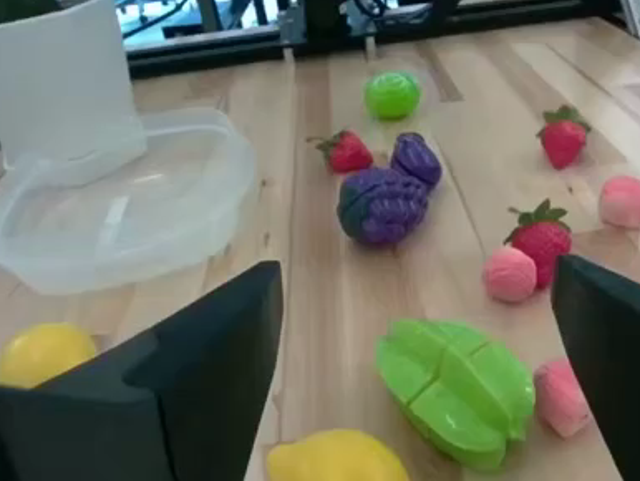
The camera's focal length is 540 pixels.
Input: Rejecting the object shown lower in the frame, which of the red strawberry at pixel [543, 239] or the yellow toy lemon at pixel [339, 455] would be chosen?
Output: the red strawberry
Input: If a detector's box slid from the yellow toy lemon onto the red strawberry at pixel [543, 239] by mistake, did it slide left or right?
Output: right
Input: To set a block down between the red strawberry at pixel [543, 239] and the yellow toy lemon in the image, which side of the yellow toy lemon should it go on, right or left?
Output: right
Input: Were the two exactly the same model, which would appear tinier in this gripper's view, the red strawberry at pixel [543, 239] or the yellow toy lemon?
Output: the red strawberry
